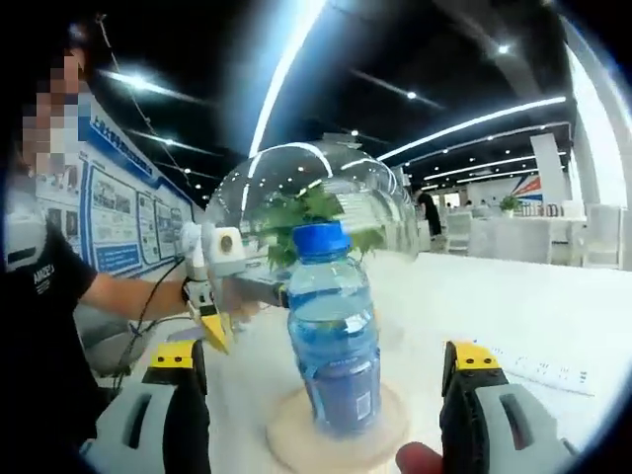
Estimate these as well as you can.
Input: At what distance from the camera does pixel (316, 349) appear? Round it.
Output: I'd say 0.12 m.
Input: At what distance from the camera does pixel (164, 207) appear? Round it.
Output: I'd say 3.34 m.
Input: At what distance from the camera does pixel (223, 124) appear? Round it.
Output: I'd say 2.72 m.
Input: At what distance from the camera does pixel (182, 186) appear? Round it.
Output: I'd say 4.29 m.
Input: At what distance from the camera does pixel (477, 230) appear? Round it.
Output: I'd say 0.85 m.
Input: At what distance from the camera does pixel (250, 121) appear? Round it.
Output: I'd say 2.80 m.
